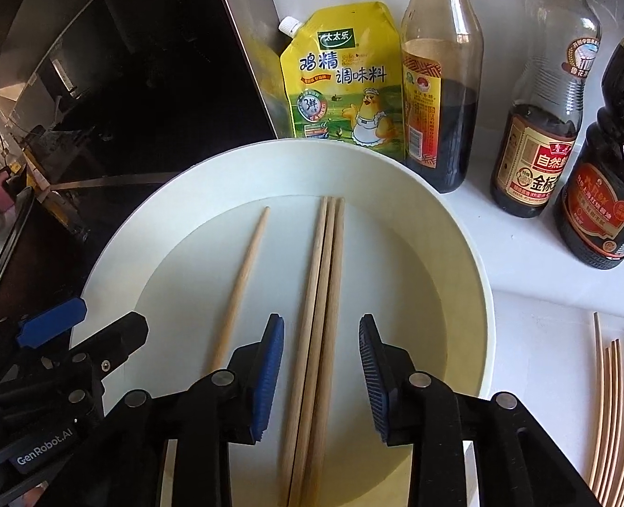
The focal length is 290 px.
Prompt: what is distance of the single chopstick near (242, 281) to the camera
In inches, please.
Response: ~8.7 inches

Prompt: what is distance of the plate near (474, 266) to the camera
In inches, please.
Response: ~5.1 inches

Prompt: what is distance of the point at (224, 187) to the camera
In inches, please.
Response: ~10.0 inches

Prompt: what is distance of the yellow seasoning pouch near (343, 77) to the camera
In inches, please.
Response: ~10.0 inches

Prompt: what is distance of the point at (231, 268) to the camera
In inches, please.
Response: ~9.2 inches

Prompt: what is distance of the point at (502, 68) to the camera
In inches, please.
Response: ~7.7 inches

